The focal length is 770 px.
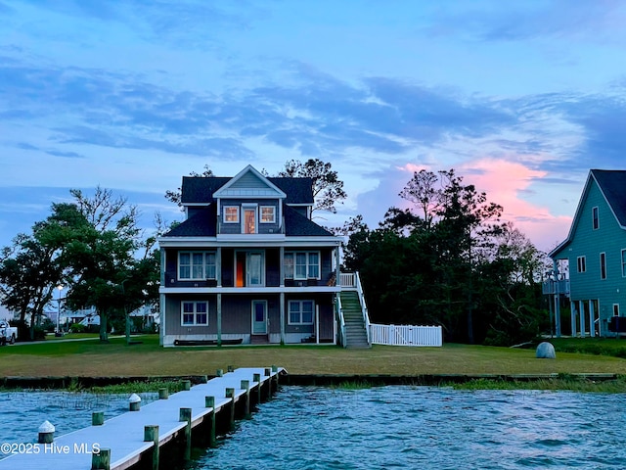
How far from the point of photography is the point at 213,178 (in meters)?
47.1

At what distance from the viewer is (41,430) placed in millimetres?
11180

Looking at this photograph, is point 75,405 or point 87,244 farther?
point 87,244

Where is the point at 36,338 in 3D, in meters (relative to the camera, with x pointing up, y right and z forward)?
(-8.18, -21.91, 61.22)

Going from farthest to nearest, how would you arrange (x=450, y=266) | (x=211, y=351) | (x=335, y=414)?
(x=450, y=266), (x=211, y=351), (x=335, y=414)

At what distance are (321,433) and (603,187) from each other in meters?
34.5

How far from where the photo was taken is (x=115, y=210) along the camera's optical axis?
6831 centimetres

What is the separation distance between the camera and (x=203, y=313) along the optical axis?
43.2m

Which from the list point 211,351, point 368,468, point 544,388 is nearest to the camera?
point 368,468

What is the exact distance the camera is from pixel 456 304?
52.1 meters

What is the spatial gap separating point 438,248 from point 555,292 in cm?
807

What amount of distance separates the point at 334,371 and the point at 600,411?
29.2 ft

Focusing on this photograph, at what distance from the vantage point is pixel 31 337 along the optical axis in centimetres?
5903

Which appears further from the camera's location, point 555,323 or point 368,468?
point 555,323

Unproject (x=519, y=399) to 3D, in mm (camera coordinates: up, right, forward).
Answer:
(-4504, 5653, 21094)

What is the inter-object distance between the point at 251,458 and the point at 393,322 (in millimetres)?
40957

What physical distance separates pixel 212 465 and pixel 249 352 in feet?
66.9

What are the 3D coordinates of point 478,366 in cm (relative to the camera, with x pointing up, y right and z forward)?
(-458, 577, 2686)

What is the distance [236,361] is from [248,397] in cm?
973

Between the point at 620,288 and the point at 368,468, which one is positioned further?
the point at 620,288

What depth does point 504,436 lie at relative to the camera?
16.3 metres

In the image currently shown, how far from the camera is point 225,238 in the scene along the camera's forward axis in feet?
134

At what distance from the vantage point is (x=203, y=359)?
3058 cm
